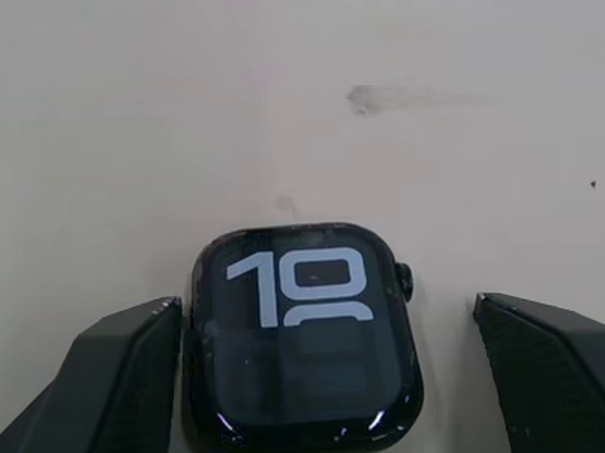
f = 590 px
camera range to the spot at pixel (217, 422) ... 8.4 cm.
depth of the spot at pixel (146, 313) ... 9.0 cm.
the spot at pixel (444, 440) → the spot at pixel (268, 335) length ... 3.3 cm.
